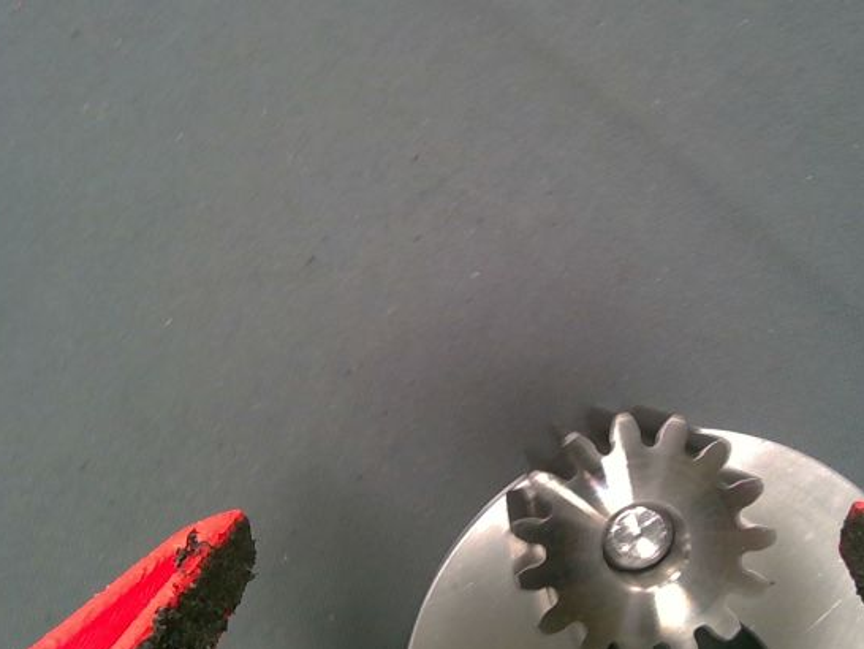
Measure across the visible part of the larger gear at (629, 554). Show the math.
Physical size: about 4.5 cm
Edge pixels: (544, 630), (726, 470)
Size in the image = sqrt((726 - 544)^2 + (630 - 470)^2) = 242 px
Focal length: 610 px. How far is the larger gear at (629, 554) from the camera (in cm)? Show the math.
Distance = focal length * physical size / size in the image = 610 * 4.5 / 242 = 11.3 cm
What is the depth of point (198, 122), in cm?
14.1
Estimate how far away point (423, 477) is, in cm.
14.4
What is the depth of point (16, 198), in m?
0.139
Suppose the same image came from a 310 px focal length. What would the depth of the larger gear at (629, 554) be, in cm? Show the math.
Distance = focal length * physical size / size in the image = 310 * 4.5 / 242 = 5.8 cm
